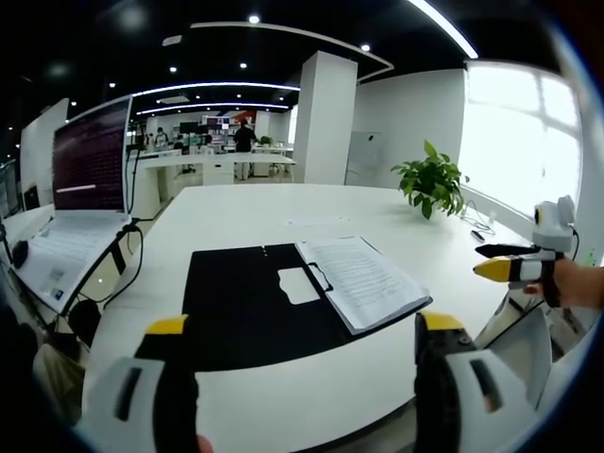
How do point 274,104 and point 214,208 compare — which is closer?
point 214,208

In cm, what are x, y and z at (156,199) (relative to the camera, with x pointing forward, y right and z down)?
(222.2, -209.3, -38.0)

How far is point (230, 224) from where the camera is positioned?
61.4 centimetres

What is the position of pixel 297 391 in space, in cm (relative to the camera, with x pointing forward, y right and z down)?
(18.9, -0.8, 21.1)

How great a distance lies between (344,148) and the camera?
9.932 feet

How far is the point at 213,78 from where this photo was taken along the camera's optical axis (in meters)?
3.519

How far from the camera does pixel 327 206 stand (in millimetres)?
884

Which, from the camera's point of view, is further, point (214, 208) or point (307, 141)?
point (307, 141)

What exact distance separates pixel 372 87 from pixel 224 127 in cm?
370.5

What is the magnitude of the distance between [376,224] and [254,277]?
52.7cm

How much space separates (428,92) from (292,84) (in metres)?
3.678

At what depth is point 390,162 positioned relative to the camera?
3016mm

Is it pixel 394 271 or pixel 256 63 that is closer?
pixel 394 271

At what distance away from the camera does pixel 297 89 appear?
14.373 feet

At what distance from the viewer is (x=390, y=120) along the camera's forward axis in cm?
288.0

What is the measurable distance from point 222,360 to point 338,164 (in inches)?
126.21

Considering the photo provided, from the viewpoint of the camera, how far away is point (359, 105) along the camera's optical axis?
3587 millimetres
